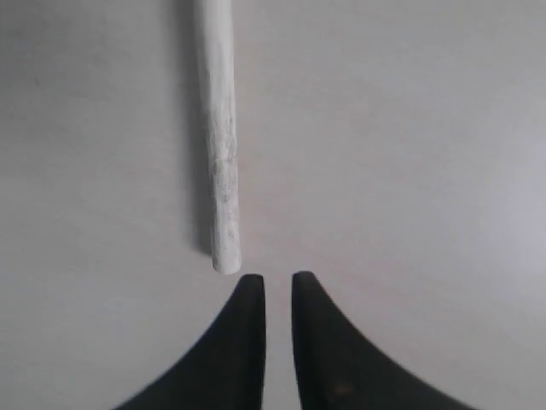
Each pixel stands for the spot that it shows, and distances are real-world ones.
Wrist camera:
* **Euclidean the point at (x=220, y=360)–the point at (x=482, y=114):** 0.151 metres
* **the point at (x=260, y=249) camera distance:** 0.206 metres
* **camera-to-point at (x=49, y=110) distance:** 0.181 metres
